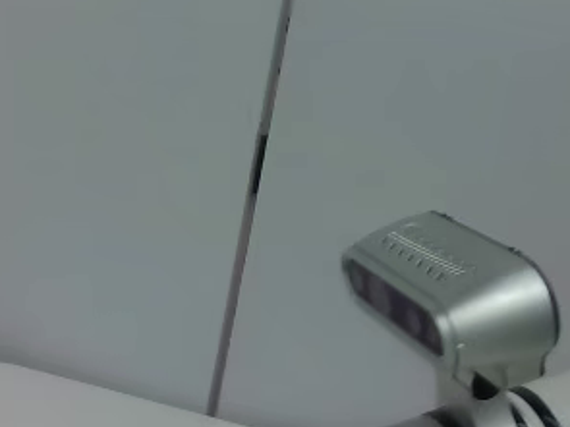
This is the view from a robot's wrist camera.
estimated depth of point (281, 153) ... 78.8 centimeters.
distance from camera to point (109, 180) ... 81.5 centimeters.
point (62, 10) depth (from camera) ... 80.2 centimeters.
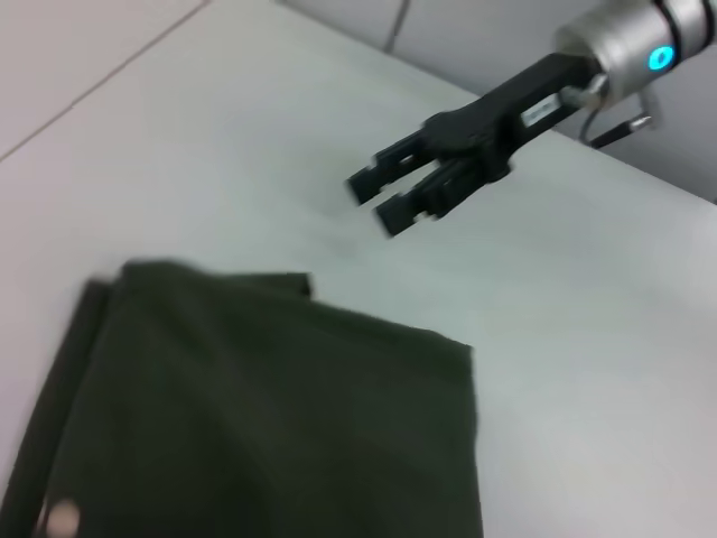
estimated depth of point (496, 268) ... 53.1 centimeters.
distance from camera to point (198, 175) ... 51.1 centimeters.
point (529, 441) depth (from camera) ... 43.2 centimeters.
